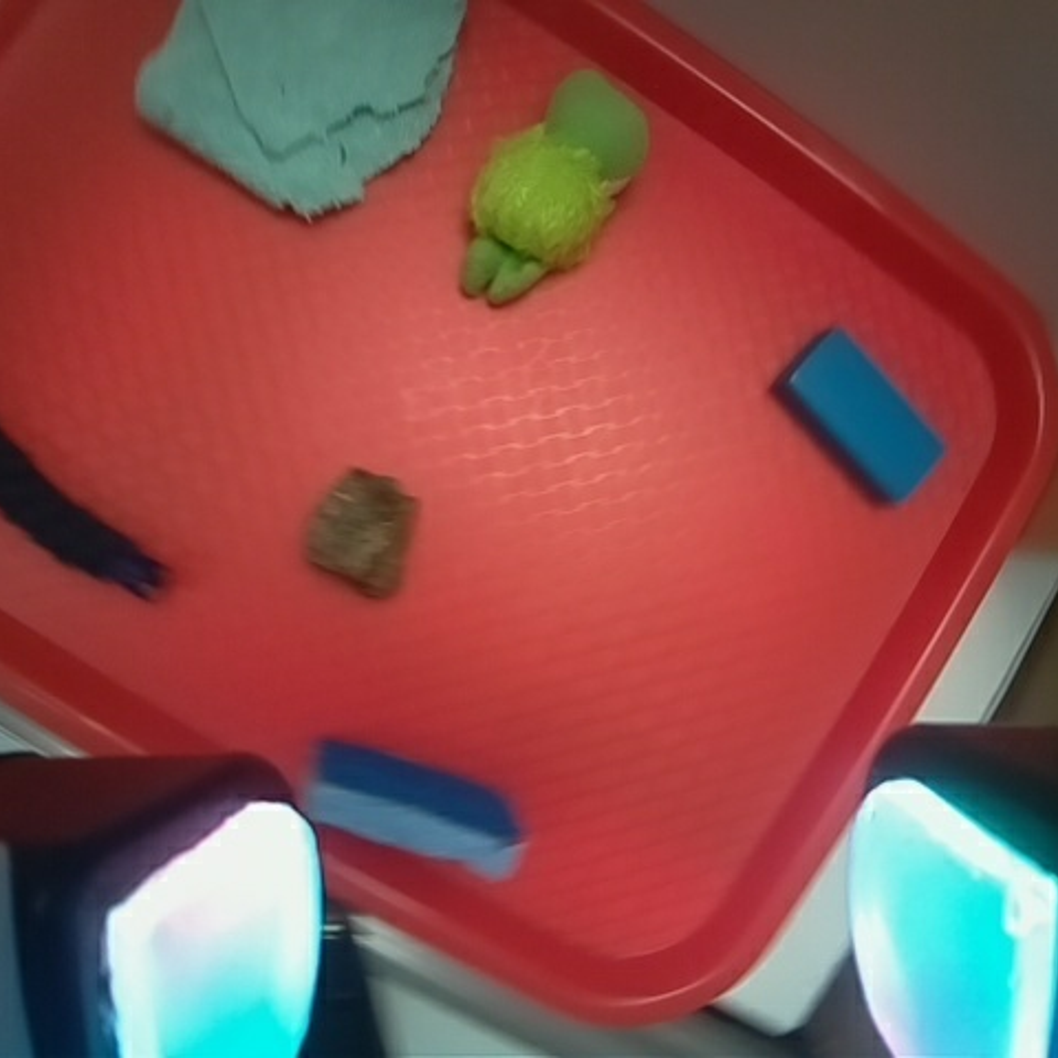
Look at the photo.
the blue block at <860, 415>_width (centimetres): 3
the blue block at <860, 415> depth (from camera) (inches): 10
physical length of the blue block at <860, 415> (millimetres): 67
